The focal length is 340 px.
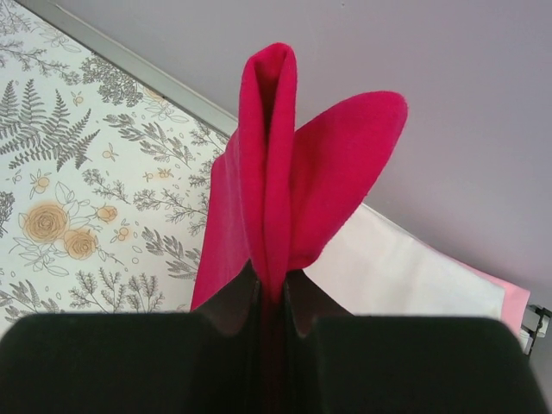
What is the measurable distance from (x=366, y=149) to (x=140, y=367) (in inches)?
3.63

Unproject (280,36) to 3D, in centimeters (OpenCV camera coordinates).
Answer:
(0.3, -12.7, 24.6)

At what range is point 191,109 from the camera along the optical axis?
0.392 m

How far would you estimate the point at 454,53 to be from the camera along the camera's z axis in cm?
18.5

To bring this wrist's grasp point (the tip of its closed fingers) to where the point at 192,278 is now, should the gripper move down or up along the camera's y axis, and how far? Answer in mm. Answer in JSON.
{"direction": "down", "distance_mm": 49}

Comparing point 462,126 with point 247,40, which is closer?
point 462,126

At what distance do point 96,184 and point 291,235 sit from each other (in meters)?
0.314

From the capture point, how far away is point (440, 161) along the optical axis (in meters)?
0.269

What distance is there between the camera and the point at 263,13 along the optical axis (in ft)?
0.773

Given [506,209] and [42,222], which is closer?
[506,209]

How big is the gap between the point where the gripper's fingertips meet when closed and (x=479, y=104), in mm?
160

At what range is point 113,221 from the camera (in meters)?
0.344

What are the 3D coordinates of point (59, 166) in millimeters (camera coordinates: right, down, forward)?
(-227, -47, 350)

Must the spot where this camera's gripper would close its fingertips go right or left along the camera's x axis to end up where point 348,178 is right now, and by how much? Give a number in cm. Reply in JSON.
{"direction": "right", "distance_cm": 2.4}

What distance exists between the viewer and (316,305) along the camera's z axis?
83 millimetres

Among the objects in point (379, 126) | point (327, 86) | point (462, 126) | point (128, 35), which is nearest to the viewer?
point (379, 126)

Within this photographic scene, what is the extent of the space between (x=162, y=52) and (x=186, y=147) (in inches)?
4.04

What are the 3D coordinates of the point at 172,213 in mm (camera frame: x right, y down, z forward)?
(-109, 3, 355)

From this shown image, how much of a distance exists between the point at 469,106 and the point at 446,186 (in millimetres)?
98

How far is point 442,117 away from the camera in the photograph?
0.751ft

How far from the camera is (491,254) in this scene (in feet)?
1.145

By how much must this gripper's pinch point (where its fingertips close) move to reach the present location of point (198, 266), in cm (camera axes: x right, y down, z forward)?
(-7.5, 3.5, 18.4)

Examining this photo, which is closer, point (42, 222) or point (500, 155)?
point (500, 155)

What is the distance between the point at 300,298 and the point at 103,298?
298 millimetres

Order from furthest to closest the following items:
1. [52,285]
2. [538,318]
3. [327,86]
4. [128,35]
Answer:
[538,318]
[128,35]
[52,285]
[327,86]

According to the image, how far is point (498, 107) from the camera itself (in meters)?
0.200

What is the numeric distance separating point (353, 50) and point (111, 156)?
0.270 metres
